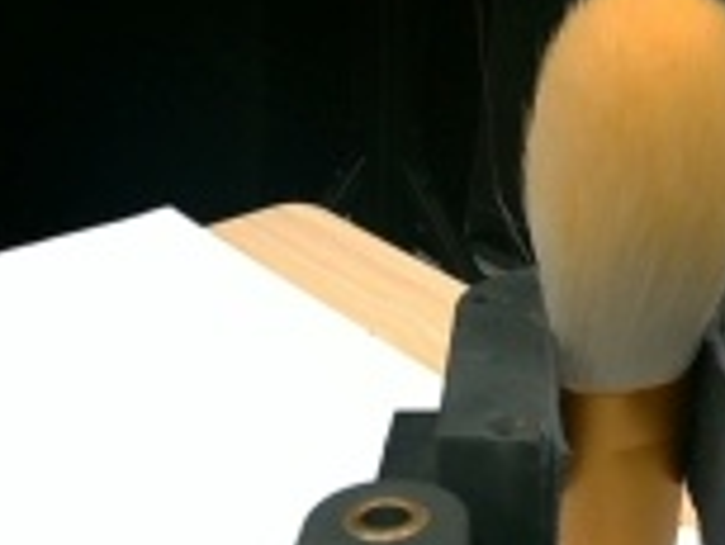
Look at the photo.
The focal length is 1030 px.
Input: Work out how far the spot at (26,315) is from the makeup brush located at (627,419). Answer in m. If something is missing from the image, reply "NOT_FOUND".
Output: Best guess: 0.513 m.
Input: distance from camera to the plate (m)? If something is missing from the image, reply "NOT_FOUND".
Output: NOT_FOUND
